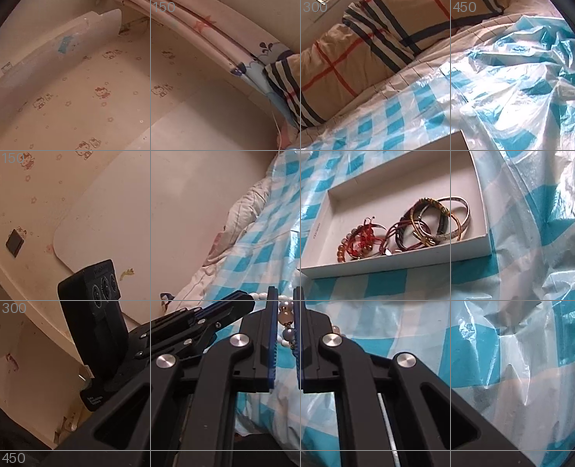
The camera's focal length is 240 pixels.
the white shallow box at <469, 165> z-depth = 24.2 centimeters
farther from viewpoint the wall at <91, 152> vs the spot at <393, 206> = The wall at <91, 152>
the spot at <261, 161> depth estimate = 125.5 centimeters
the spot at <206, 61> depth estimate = 115.7 centimeters
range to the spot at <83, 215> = 68.4 centimeters
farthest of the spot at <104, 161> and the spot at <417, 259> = The spot at <104, 161>
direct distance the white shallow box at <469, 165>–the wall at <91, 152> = 125.2 centimeters
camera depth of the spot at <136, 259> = 78.3 centimeters
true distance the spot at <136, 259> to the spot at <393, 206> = 88.4 centimeters
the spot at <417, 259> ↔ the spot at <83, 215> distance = 106.5 centimeters
